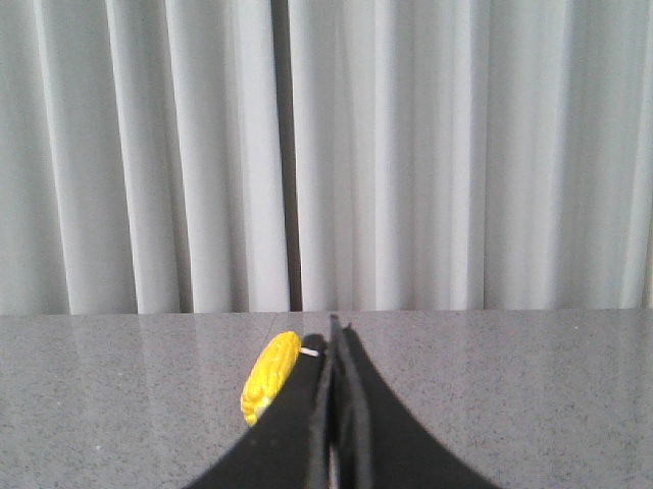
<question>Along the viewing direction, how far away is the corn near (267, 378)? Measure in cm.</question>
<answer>47.2 cm.</answer>
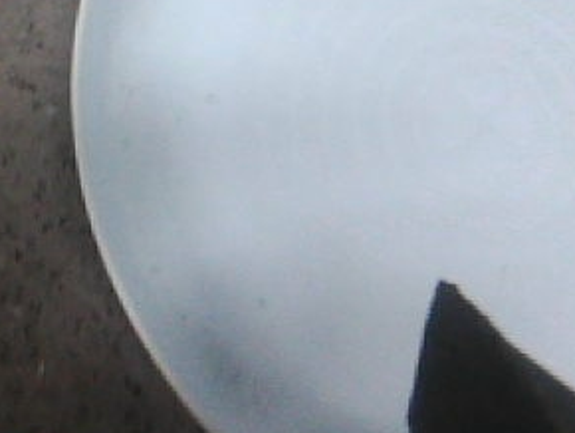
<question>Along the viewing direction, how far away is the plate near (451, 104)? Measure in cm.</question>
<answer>22.3 cm.</answer>
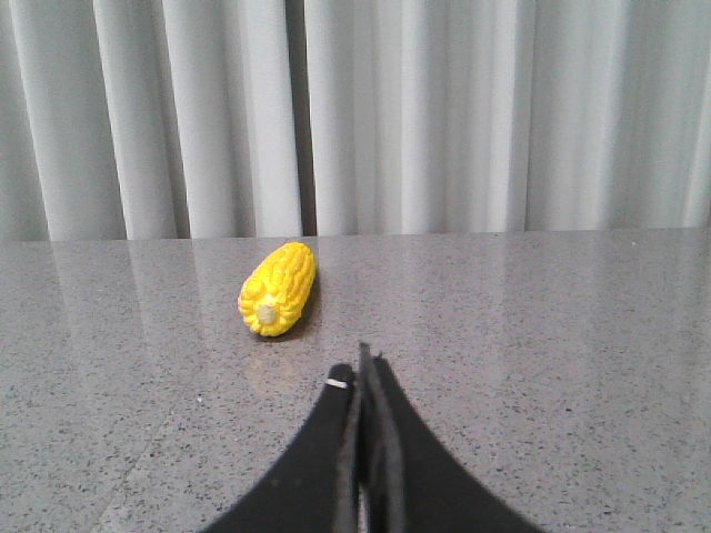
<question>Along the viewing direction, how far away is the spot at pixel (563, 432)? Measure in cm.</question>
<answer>29.8 cm.</answer>
